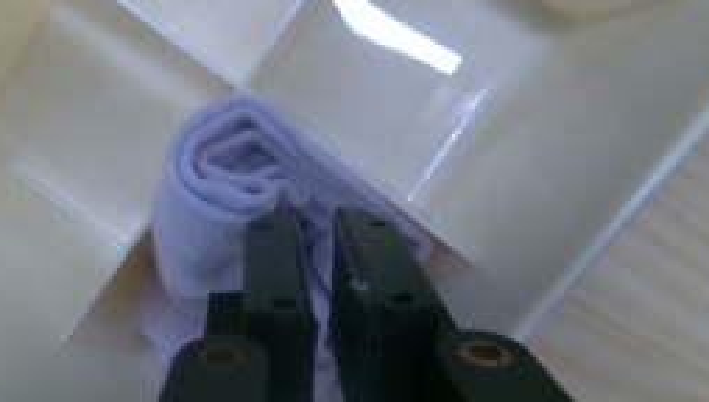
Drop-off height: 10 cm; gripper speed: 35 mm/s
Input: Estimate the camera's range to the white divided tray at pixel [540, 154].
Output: Seen from the camera, the white divided tray at pixel [540, 154] lies at a depth of 13.1 cm.
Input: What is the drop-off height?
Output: The drop-off height is 10 cm.
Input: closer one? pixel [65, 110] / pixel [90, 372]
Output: In the comparison between pixel [65, 110] and pixel [90, 372], the closer to the camera is pixel [90, 372].
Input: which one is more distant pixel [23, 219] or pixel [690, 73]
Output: Between pixel [23, 219] and pixel [690, 73], the more distant from the lens is pixel [23, 219].
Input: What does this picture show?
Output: A black two-fingered gripper is at a rolled light purple cloth in a white divided box.
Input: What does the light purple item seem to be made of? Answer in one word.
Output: Fabric
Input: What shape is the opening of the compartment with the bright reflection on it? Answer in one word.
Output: Rectangular
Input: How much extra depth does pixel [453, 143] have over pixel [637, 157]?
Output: Subtracting the depth of pixel [637, 157] from that of pixel [453, 143] gives 6.8 cm.
